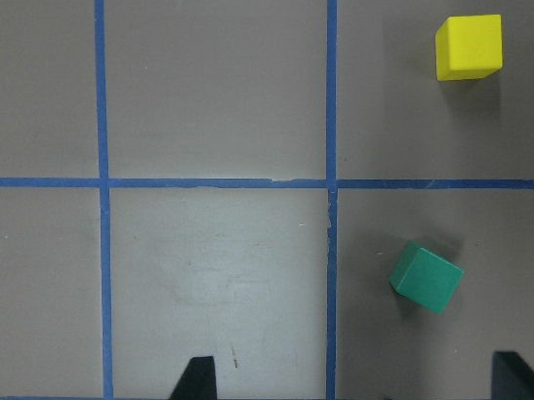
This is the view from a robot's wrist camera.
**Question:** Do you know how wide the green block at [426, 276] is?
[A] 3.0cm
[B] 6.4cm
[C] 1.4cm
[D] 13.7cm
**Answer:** [B]

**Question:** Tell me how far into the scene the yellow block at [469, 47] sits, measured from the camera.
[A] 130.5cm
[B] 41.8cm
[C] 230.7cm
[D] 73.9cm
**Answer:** [B]

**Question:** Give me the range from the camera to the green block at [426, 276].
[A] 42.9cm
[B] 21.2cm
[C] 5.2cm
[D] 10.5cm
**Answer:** [A]

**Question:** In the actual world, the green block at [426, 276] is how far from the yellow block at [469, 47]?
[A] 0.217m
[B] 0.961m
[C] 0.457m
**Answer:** [A]

